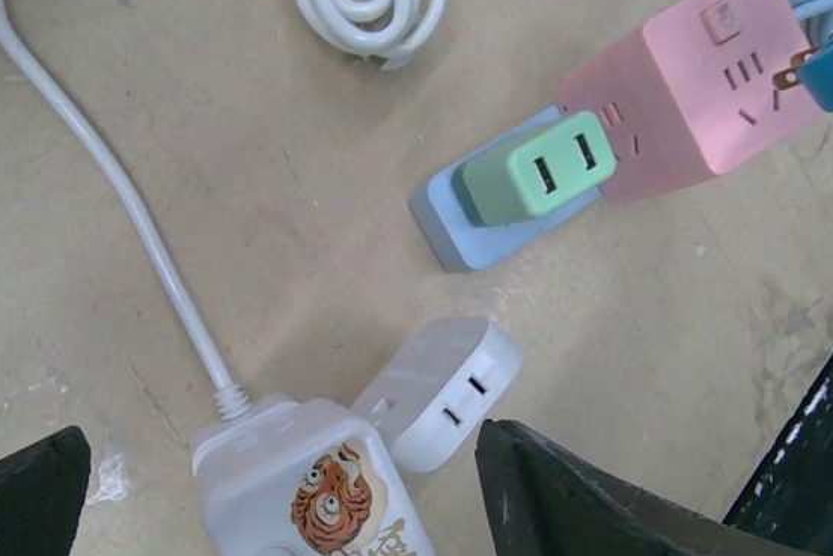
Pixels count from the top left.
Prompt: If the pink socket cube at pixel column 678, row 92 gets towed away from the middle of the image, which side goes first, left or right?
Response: right

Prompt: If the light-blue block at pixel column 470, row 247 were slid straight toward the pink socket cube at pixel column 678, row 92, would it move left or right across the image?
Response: right

